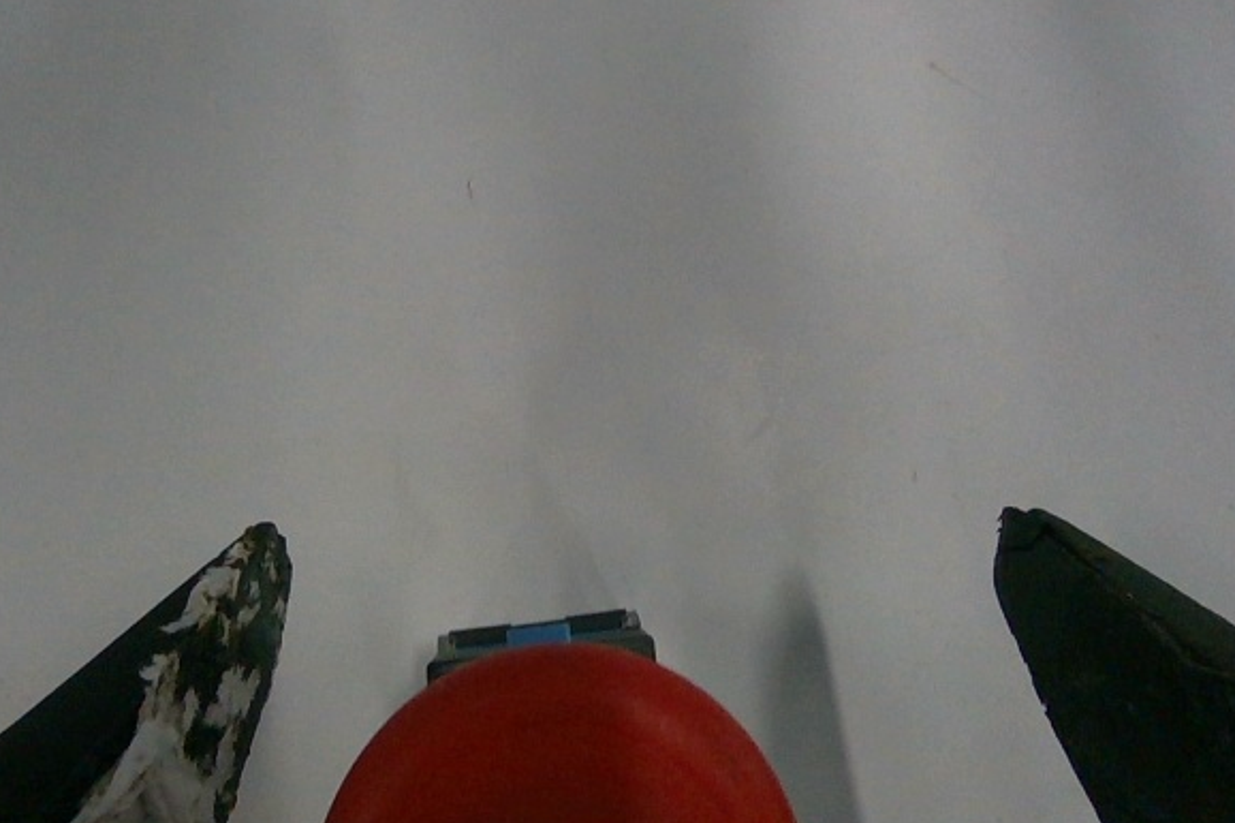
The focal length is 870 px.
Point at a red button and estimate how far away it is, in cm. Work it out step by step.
Location: (563, 753)
Opposite edges: (366, 746), (757, 746)
Span in the image = 757 - 366 = 391 px
True span ~ 3.1 cm
Depth = focal length * true span / span in the image = 870 * 3.1 / 391 = 6.9 cm
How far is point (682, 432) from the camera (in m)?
0.141
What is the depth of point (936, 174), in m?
0.159
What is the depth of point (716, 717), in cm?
7.0
